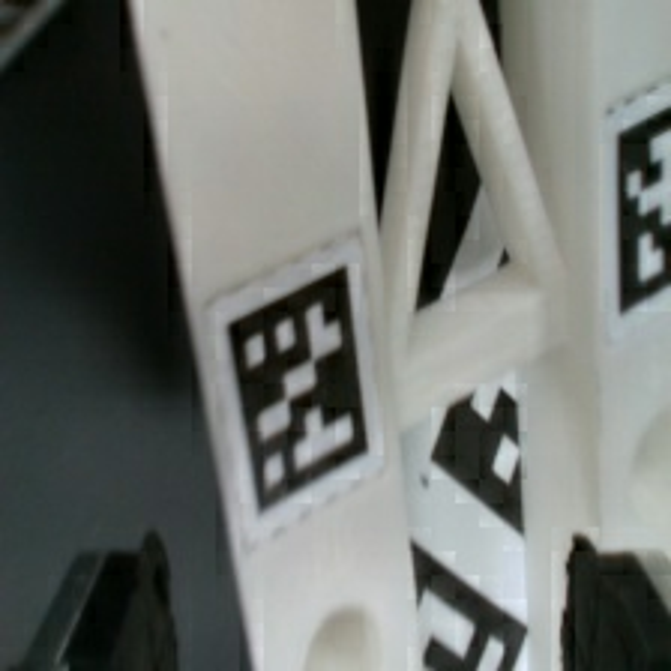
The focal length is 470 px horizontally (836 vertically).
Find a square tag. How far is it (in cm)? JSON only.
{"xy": [295, 345], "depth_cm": 7.6}
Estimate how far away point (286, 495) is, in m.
0.08
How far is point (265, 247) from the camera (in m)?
0.07
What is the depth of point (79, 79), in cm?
8.8
